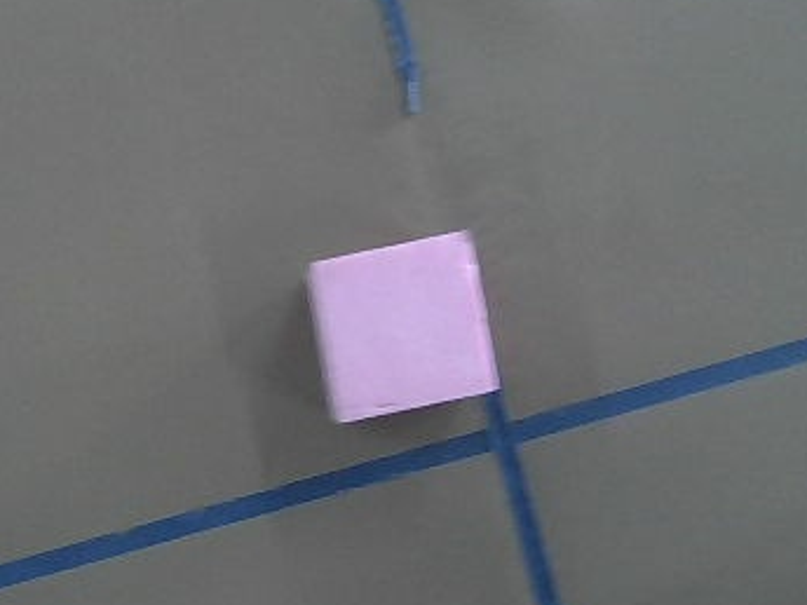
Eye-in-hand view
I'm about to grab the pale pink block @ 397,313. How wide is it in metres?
0.061 metres

